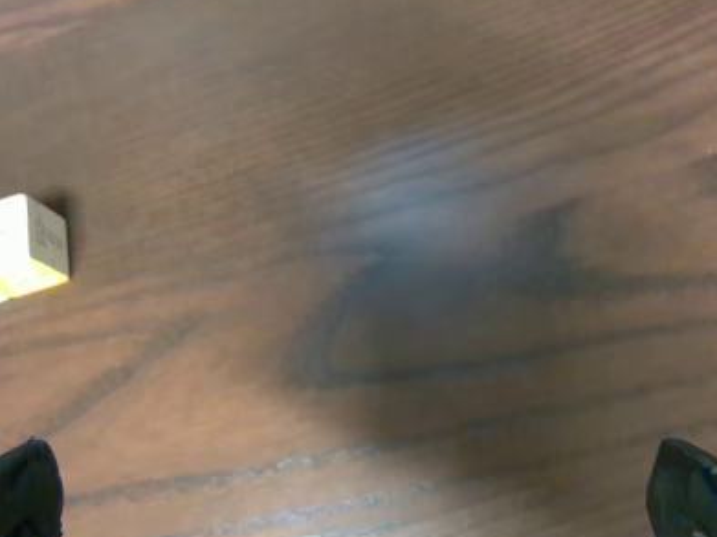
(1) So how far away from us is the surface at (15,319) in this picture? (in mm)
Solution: approximately 258 mm
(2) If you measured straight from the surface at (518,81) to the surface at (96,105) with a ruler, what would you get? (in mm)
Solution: approximately 200 mm
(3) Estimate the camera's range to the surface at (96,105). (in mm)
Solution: approximately 290 mm
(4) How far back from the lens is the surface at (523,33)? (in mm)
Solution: approximately 264 mm
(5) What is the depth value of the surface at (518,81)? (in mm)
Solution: approximately 257 mm
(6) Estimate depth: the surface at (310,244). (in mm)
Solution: approximately 247 mm
